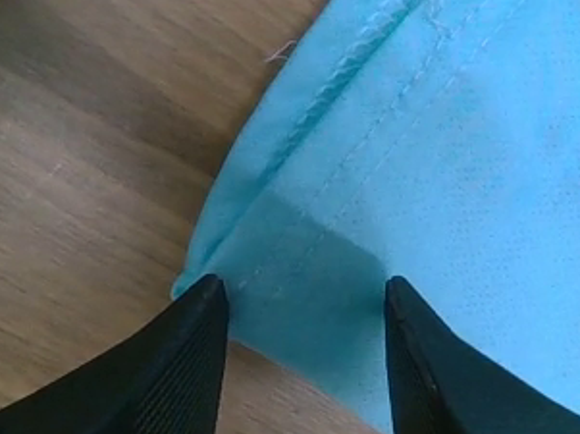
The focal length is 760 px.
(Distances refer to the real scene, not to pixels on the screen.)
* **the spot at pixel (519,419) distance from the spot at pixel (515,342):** 0.09 metres
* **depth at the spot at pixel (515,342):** 0.16 metres
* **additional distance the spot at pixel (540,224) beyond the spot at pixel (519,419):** 0.08 metres
